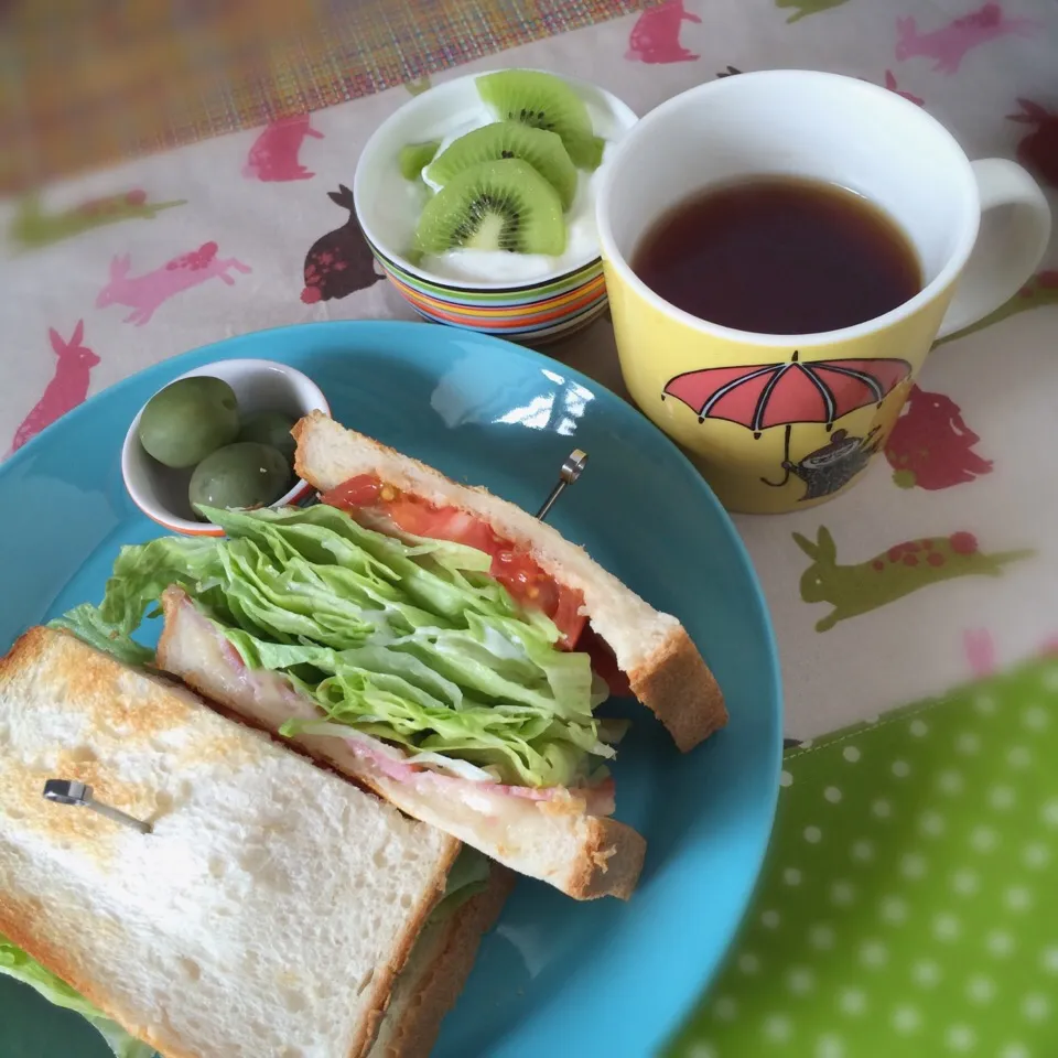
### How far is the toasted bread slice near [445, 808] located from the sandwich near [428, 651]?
I'd say 3.6 cm.

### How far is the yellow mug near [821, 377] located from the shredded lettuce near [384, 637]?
I'd say 11.6 cm.

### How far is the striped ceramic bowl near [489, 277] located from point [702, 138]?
I'd say 7.5 cm.

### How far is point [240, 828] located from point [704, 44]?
I'd say 27.8 cm.

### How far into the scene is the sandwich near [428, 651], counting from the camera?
Its depth is about 33.5 cm.

